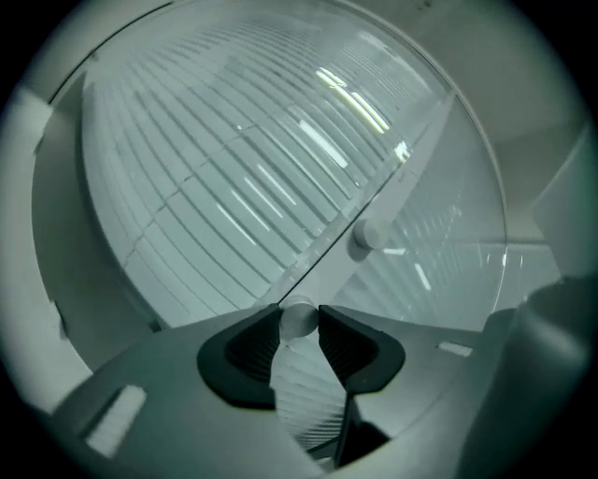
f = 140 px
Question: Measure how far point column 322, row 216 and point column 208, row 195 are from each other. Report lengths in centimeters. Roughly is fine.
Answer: 12 cm or so.

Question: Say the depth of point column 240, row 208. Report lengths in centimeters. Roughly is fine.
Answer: The camera is 14 cm from point column 240, row 208.

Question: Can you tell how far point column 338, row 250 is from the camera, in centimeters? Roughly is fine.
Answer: Its depth is about 12 cm.

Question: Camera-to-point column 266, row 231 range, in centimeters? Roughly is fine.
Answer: Looks like 14 cm.

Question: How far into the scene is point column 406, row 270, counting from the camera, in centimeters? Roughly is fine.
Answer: Approximately 17 cm.

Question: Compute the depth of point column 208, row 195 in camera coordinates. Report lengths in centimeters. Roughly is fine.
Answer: It's 13 cm away.

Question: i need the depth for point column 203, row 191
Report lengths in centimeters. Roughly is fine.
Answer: 13 cm.

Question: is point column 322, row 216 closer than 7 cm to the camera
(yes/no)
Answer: No

